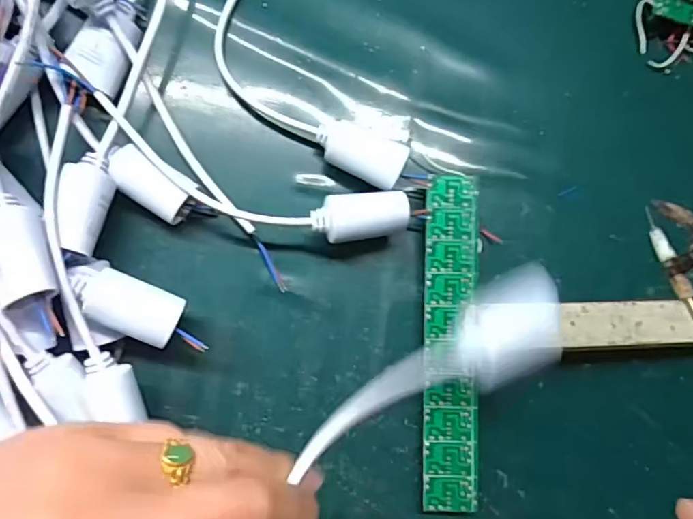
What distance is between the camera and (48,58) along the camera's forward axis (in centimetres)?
27.5

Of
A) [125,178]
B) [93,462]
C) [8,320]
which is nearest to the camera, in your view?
[93,462]

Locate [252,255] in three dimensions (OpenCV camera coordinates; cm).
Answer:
(-5.4, -0.2, 30.8)

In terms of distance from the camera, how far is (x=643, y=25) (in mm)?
344

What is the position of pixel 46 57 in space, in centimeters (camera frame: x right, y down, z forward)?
(-15.4, -10.4, 27.4)

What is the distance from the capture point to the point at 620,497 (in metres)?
0.326

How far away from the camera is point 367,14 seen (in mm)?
330

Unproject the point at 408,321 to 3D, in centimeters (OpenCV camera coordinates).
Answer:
(3.7, 3.7, 31.9)

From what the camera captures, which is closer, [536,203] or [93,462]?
[93,462]

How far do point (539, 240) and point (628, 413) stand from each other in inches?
4.78

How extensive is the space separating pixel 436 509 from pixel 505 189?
19.4cm

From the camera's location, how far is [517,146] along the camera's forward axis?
0.334m

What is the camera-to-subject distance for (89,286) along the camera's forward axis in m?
0.261

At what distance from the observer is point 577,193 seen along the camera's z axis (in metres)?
0.336

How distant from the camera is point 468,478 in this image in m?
0.301

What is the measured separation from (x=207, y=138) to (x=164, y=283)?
0.284ft

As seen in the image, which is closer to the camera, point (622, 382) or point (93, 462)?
point (93, 462)

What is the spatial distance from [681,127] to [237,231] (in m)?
0.295

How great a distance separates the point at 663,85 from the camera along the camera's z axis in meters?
0.351

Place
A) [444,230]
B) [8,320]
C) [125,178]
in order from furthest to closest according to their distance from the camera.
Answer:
1. [444,230]
2. [125,178]
3. [8,320]

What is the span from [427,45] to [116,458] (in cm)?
28.7

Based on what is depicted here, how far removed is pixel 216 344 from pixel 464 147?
19.0 centimetres
